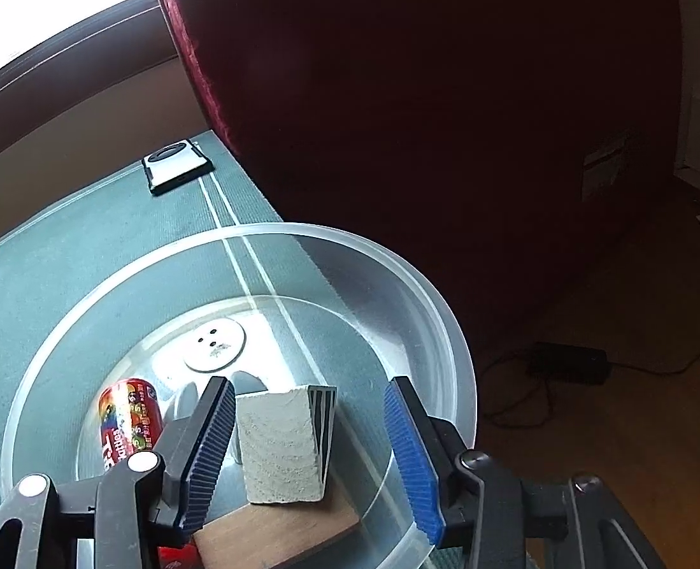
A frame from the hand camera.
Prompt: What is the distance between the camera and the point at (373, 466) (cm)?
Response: 15.0 centimetres

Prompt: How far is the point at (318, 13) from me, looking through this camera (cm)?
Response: 43.0 centimetres

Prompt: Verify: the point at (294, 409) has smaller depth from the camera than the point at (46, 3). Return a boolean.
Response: true

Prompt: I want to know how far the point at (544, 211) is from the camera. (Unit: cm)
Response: 84.0 centimetres

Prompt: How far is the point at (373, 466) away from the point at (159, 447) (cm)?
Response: 9.6 centimetres

